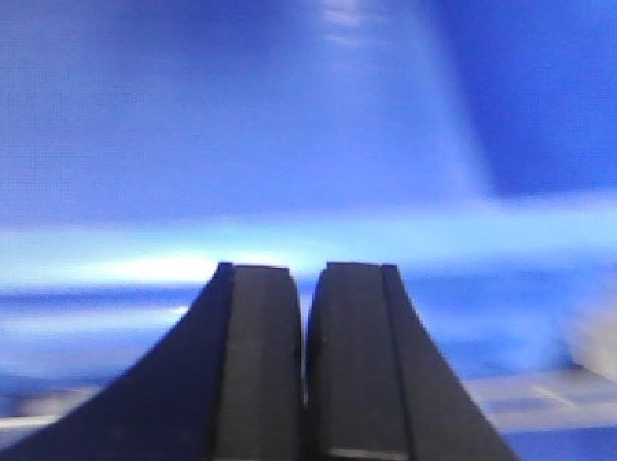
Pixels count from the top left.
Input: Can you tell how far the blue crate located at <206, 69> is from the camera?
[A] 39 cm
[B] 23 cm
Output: A
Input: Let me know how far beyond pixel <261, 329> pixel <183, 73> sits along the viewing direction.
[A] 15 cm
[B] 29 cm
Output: B
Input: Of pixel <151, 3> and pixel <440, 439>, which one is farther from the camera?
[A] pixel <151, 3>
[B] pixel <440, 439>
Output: A
